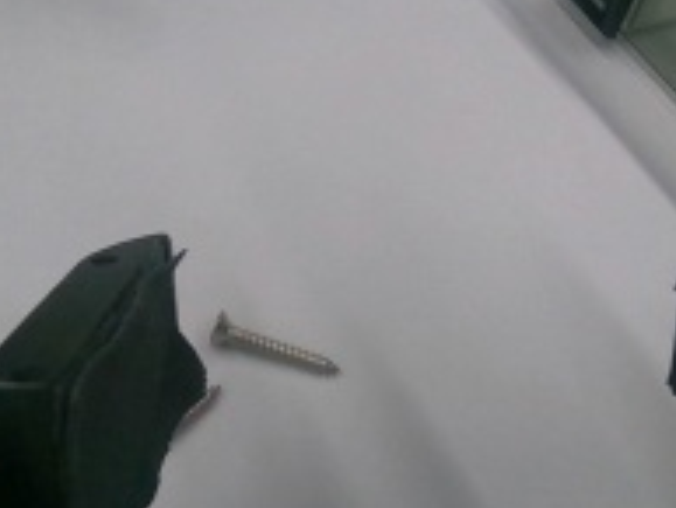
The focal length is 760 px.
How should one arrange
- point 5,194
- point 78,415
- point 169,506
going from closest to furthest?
point 78,415 → point 169,506 → point 5,194

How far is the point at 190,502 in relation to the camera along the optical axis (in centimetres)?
13.0

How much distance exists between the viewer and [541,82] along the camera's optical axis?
0.191 metres

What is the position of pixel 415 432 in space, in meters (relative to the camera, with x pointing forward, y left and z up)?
(0.140, -0.014, -0.033)

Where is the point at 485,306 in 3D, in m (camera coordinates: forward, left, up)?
(0.155, -0.030, -0.011)

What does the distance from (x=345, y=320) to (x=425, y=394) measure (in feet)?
0.070

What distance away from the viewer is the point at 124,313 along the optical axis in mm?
78

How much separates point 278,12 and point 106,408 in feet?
0.487

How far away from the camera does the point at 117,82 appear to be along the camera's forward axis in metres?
0.181

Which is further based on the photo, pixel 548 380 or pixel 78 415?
pixel 548 380

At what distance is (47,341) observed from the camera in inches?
2.78

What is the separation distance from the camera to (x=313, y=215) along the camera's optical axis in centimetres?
16.4

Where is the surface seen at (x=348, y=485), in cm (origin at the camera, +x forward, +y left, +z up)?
(13.4, -0.2, -4.0)

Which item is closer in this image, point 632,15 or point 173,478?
point 173,478

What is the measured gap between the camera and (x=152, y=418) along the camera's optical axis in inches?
3.34

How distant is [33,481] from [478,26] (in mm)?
170

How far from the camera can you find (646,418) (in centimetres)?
14.4

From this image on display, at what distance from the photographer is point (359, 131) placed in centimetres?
17.8

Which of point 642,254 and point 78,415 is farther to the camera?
point 642,254

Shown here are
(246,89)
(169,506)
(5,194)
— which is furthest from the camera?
(246,89)

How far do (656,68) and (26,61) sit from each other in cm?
15.6
